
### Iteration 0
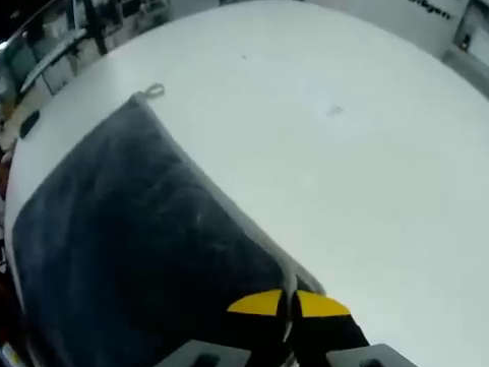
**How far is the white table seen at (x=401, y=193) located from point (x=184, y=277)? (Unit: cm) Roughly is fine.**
Straight line: 22 cm.

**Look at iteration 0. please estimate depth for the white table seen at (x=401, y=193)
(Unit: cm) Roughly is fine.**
18 cm, roughly.

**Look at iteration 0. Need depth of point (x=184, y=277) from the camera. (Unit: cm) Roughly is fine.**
The camera is 15 cm from point (x=184, y=277).


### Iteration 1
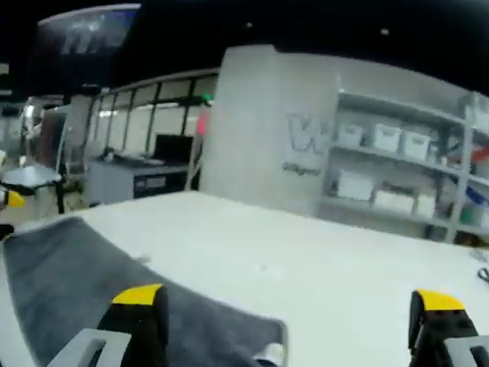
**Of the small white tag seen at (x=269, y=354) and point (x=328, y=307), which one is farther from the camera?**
Farther: point (x=328, y=307)

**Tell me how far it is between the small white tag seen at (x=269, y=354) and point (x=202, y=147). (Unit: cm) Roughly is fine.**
Looks like 281 cm.

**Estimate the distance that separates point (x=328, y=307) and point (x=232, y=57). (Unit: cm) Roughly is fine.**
Around 331 cm, point to point.


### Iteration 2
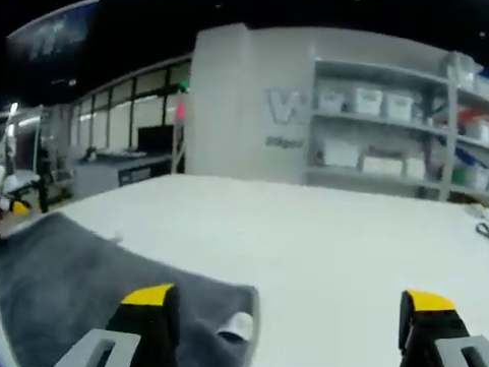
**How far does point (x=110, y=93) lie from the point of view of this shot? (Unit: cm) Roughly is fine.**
Close to 423 cm.

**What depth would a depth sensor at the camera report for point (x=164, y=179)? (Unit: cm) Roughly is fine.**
Estimated at 108 cm.

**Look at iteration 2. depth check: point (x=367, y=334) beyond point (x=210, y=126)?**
no

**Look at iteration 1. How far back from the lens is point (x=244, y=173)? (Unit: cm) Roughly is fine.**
Point (x=244, y=173) sits about 293 cm away.


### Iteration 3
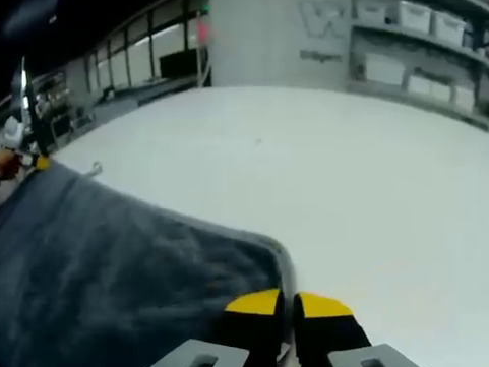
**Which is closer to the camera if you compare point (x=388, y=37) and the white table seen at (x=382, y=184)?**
The white table seen at (x=382, y=184), it seems.


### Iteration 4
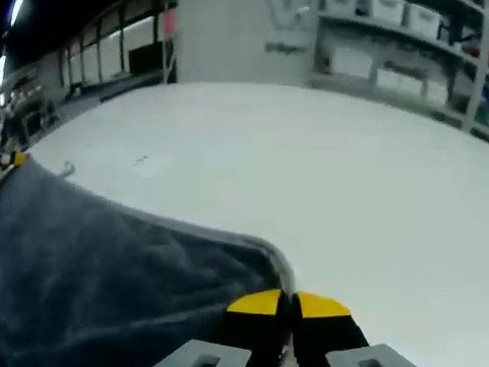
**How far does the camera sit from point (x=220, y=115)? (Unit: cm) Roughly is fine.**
40 cm or so.

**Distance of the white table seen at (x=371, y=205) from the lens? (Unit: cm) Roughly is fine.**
That's 18 cm.

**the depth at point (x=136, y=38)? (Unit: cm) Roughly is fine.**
About 296 cm from the camera.

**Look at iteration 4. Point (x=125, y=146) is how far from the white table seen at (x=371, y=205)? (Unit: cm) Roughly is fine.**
The distance is about 35 cm.

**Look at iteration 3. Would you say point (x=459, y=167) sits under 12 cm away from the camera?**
no


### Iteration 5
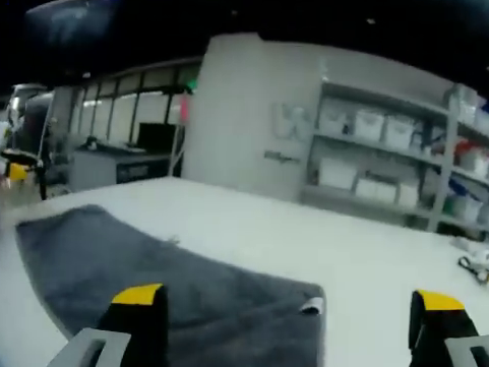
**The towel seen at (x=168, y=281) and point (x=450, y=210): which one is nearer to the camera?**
Closer: the towel seen at (x=168, y=281)

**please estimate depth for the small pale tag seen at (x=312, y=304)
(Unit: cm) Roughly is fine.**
Estimated at 31 cm.

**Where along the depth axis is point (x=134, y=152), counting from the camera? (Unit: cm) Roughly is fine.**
About 229 cm from the camera.

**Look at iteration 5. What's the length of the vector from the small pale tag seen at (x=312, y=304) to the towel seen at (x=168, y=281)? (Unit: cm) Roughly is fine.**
Around 25 cm.

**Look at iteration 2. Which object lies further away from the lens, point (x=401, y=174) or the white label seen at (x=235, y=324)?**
It's point (x=401, y=174).

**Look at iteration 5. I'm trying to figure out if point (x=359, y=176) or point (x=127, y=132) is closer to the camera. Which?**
Point (x=359, y=176) is closer to the camera.

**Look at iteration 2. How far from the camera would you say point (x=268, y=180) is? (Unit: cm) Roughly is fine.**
Maybe 276 cm.

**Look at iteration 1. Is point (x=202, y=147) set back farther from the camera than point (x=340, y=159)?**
yes

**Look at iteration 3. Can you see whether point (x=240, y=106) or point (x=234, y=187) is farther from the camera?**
The farther one is point (x=240, y=106).

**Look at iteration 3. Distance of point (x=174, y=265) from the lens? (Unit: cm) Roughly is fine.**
Approximately 14 cm.

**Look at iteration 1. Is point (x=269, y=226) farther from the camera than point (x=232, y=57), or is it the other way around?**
Point (x=232, y=57), it's more distant.

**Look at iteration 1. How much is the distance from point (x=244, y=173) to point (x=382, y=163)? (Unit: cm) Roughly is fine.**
~179 cm

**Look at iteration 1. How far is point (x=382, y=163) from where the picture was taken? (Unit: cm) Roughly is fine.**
Close to 222 cm.

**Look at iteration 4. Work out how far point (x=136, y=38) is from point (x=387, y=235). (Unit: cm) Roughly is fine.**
Best guess: 448 cm.

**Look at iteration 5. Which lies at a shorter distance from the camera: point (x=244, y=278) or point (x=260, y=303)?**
Going with point (x=260, y=303).

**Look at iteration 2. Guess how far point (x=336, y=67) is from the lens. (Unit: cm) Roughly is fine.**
It's roughly 186 cm from the lens.

